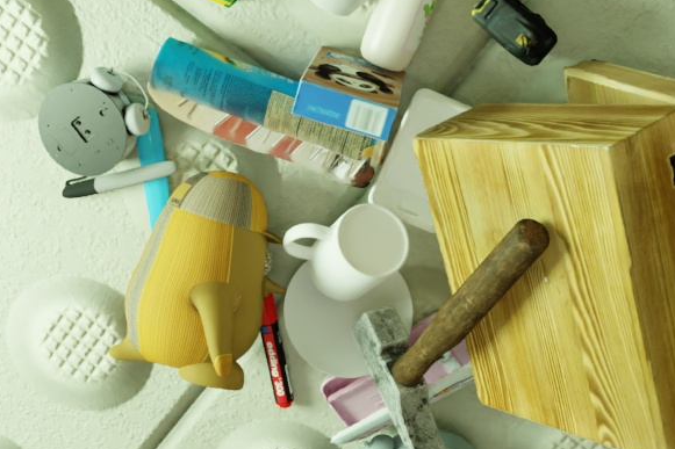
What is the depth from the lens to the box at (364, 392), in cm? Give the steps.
Edge pixels: (329, 439), (468, 356)
Actual size across the line of sight ~ 16.8 cm
Size in pixels = sqrt((468 - 329)**2 + (439 - 356)**2) = 162 px
Focal length ~ 1070 px
Distance = focal length * actual size / size in pixels = 1070 * 16.8 / 162 = 111.0 cm
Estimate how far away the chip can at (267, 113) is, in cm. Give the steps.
Edge pixels: (152, 72), (384, 155)
Actual size across the line of sight ~ 23.5 cm
Size in pixels = sqrt((384 - 152)**2 + (155 - 72)**2) = 246 px
Distance = focal length * actual size / size in pixels = 1070 * 23.5 / 246 = 102.2 cm
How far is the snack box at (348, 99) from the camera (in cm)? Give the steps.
Edge pixels: (302, 76), (399, 105)
Actual size across the line of sight ~ 9.2 cm
Size in pixels = sqrt((399 - 302)**2 + (105 - 76)**2) = 101 px
Distance = focal length * actual size / size in pixels = 1070 * 9.2 / 101 = 97.5 cm
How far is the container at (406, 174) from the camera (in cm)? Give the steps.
Edge pixels: (449, 96), (400, 219)
Actual size across the line of sight ~ 12.8 cm
Size in pixels = sqrt((449 - 400)**2 + (219 - 96)**2) = 132 px
Distance = focal length * actual size / size in pixels = 1070 * 12.8 / 132 = 103.8 cm
